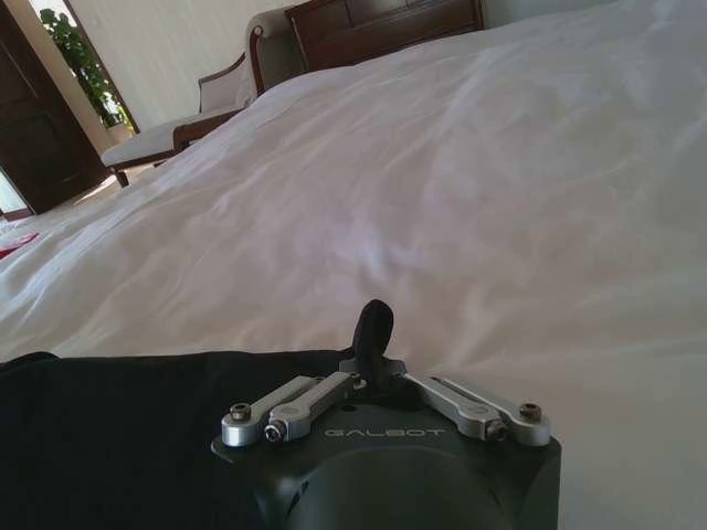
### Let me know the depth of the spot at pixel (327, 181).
~48.3 centimeters

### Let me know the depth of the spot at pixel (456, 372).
~21.2 centimeters

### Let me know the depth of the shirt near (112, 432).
~24.7 centimeters

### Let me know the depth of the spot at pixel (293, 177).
~52.9 centimeters

